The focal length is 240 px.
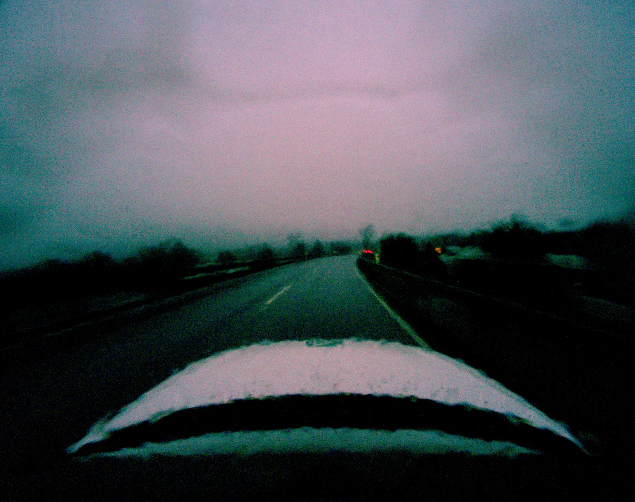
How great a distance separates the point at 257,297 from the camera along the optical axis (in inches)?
293

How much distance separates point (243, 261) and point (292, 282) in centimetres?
599

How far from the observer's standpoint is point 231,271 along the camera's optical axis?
15.9 m

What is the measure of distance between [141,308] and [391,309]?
6.56 m

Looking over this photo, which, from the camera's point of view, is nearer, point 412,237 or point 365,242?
point 365,242

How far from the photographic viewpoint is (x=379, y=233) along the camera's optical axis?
44.4 ft

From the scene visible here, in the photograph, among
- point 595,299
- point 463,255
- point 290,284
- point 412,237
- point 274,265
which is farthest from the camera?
point 412,237

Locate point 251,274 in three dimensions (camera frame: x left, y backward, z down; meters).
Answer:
(4.46, -15.16, 1.57)

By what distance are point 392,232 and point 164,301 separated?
43.2 metres

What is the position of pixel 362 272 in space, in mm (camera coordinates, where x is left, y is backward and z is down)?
(-2768, -16094, 1556)

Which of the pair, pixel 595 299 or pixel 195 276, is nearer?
pixel 595 299

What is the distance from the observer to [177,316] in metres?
5.43

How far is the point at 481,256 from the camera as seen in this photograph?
19.2ft

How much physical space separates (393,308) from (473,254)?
2.56 meters

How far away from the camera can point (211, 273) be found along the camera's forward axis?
44.8 feet

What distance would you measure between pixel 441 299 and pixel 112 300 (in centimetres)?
902

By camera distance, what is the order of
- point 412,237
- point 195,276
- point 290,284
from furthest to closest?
point 412,237 > point 195,276 > point 290,284

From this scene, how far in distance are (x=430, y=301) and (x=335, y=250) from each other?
5612cm

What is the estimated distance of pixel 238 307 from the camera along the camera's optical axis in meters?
6.20

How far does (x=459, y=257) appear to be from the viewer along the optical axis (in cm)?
668

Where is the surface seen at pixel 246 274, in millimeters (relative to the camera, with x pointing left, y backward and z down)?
(4484, -14089, 1476)

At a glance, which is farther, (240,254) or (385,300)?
(240,254)

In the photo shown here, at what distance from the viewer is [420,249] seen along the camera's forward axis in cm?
4010
